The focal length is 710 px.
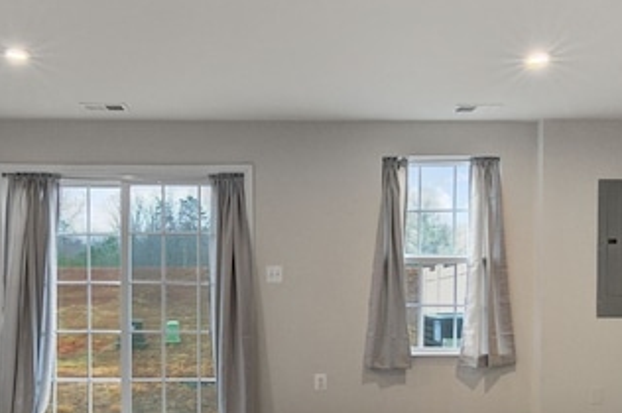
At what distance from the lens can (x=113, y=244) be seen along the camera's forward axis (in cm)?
550

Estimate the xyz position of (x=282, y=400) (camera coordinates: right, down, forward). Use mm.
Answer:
(-223, 1506, 5351)

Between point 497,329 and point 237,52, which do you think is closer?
point 237,52

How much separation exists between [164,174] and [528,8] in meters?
3.08

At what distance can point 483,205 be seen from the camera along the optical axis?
559 centimetres

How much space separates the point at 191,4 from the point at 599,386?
4.19 meters

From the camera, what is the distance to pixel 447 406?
5.44m

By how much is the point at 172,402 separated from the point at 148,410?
20 cm

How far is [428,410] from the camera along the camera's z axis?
17.8 ft

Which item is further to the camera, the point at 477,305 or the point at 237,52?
the point at 477,305

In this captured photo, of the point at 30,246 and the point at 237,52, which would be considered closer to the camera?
the point at 237,52

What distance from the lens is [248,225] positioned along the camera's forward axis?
545cm

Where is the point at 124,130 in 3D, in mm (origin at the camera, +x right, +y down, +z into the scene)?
(-1451, -581, 5497)

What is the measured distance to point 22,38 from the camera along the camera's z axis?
11.8 feet

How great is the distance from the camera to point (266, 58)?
13.1 ft

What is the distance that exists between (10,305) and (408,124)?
3.36 metres

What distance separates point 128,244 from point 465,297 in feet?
8.81

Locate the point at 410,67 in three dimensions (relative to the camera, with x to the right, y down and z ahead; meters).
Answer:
(0.56, -0.79, 4.24)

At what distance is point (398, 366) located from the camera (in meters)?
5.38

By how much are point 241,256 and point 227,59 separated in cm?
178

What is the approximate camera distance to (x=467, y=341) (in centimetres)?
545
